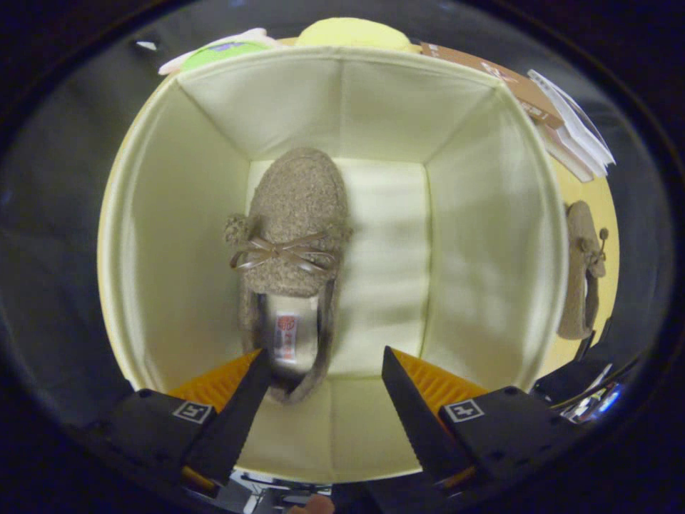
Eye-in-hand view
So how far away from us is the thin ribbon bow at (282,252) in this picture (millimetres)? approximately 142 mm
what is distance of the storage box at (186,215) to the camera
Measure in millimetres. approximately 130 mm
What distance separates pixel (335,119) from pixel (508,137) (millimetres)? approximately 125 mm
